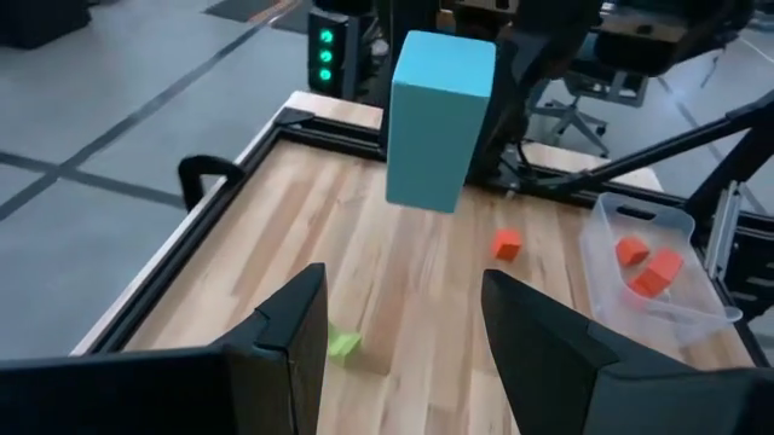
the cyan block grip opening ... 1.1 in
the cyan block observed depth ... 4.7 in
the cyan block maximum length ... 2.5 in
